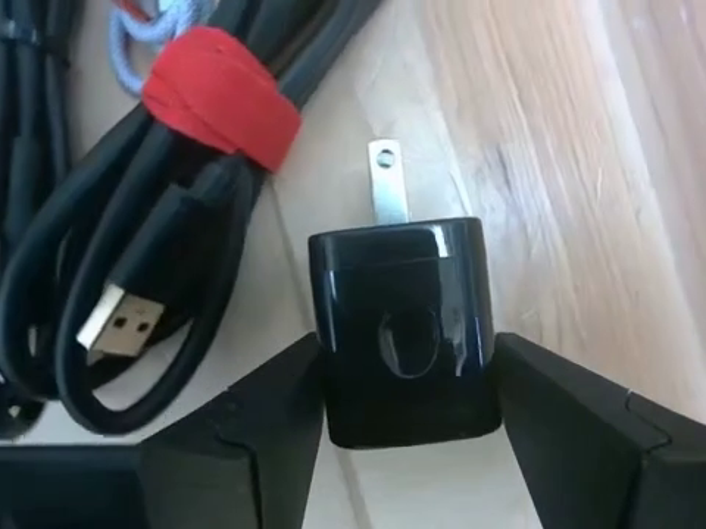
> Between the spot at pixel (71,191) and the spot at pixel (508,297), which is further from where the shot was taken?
the spot at pixel (508,297)
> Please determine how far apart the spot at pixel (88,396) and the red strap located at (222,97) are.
62 mm
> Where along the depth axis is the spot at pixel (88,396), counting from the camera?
92 mm
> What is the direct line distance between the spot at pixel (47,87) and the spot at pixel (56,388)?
63 mm
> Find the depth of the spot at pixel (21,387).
90 mm
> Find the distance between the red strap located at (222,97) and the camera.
90 mm
